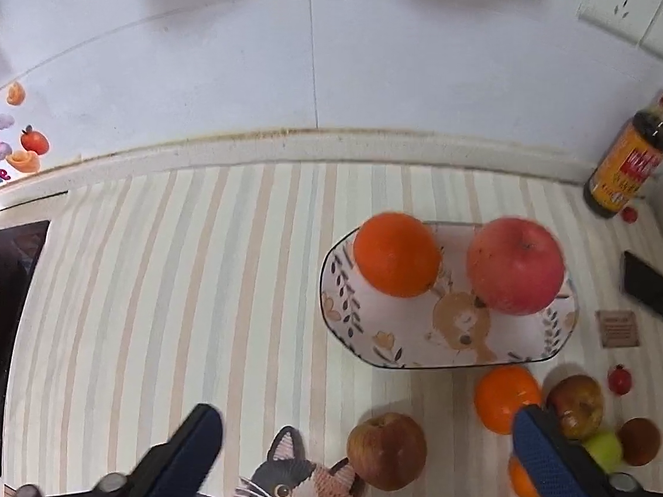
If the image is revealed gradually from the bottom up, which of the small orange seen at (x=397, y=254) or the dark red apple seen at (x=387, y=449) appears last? the small orange
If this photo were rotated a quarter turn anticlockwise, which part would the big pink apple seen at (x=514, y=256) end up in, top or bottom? top
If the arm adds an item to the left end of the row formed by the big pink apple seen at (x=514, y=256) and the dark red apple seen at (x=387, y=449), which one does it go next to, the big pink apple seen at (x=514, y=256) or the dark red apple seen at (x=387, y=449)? the dark red apple
